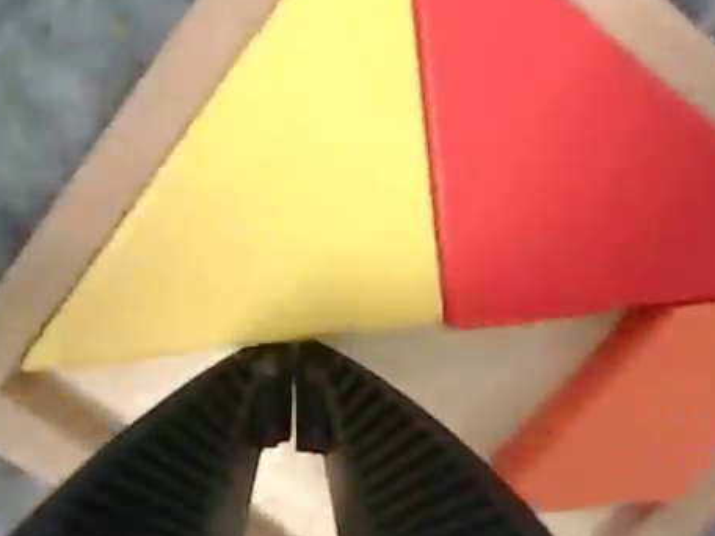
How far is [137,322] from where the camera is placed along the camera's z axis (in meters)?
0.115

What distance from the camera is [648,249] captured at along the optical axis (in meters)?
0.114

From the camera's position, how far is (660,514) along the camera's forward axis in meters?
0.131

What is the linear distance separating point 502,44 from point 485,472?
0.199 ft

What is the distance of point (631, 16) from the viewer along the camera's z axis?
0.108 metres

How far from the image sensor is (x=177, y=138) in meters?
0.109

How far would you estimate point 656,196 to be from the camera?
112 mm

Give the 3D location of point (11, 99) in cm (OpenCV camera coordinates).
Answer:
(-5.7, -2.8, 11.5)

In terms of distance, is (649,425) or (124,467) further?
(649,425)

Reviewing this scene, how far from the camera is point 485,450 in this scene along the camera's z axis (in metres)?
0.133

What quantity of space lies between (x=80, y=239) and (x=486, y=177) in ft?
0.211

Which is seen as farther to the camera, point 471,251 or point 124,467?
point 471,251

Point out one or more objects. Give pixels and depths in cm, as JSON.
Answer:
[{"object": "square wooden tray", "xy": [38, 369], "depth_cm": 11.7}, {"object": "red triangle", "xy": [554, 163], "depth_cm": 11.0}, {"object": "yellow triangle", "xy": [286, 210], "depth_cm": 11.1}]

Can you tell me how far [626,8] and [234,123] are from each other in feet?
0.201

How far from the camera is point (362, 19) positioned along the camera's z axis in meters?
0.104

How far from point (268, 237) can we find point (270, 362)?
0.020 m

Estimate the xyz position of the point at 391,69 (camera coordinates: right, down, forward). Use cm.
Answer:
(0.5, -3.0, 10.6)
